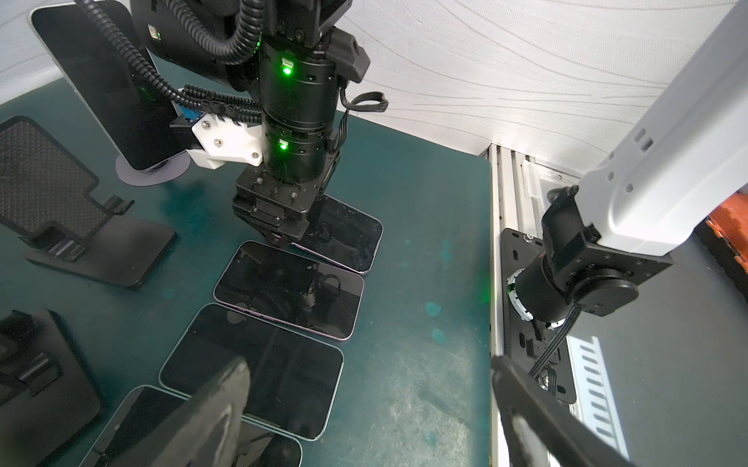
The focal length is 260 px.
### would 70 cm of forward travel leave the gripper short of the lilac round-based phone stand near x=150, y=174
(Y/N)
N

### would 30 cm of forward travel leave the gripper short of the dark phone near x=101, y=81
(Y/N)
N

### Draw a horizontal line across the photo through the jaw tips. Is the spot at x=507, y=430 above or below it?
below

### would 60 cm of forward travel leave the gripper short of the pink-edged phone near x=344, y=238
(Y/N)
N

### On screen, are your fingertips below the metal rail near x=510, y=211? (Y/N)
Y

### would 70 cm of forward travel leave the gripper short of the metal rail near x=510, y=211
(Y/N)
N

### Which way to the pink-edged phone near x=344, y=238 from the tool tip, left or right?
left

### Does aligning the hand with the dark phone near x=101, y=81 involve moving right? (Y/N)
N

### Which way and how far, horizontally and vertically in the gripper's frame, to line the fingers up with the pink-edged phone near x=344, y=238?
left by 2.7 cm / down by 7.8 cm

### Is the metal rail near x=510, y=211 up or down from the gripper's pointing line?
down

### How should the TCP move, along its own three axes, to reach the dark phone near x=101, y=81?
left by 25.0 cm / up by 9.0 cm / forward by 21.8 cm

